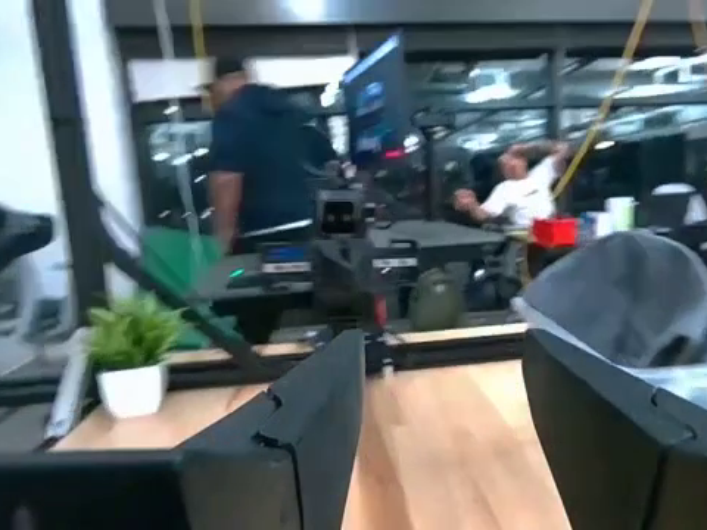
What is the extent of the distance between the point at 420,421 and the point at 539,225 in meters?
2.09

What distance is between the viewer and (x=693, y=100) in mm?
3442

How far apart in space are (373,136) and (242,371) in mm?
845

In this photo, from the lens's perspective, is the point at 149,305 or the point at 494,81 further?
the point at 494,81

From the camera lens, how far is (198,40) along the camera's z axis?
3356mm

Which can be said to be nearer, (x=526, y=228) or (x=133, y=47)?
(x=526, y=228)

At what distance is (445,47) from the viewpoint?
10.994 feet

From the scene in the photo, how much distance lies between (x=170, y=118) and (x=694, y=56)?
396.4 cm

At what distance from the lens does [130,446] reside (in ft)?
1.93

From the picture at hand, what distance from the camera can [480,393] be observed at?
2.097 feet

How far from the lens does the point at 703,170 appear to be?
3.54m

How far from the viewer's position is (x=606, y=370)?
0.254 ft

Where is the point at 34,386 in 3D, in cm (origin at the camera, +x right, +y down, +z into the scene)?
(-48.4, 18.6, 78.0)

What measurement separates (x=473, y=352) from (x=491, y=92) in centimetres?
316.3

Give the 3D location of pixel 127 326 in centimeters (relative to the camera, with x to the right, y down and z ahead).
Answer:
(-29.2, 8.0, 65.3)

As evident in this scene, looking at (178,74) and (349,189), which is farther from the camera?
(178,74)

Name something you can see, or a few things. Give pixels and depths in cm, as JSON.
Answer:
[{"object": "grey cap", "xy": [631, 295], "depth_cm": 44.8}, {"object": "small potted plant", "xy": [133, 346], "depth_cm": 65.2}]

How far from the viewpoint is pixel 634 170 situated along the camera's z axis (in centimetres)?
352.6
